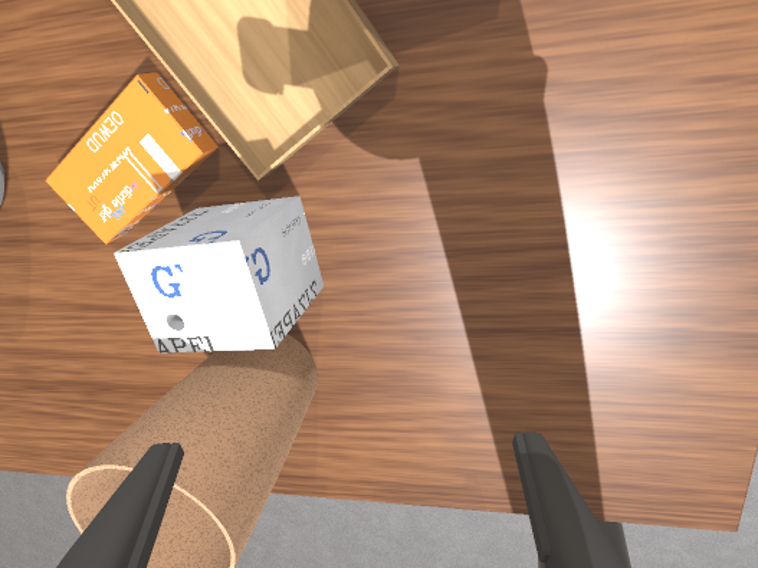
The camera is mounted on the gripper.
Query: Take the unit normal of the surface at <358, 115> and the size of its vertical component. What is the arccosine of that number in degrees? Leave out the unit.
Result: 0
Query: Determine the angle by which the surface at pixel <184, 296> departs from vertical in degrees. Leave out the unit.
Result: 90
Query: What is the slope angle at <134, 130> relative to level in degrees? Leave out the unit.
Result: 0
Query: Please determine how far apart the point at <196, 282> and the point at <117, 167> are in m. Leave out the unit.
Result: 0.09
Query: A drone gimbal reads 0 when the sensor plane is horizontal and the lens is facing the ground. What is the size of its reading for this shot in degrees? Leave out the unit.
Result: 30
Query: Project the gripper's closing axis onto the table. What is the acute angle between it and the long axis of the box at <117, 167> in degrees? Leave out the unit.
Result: 37
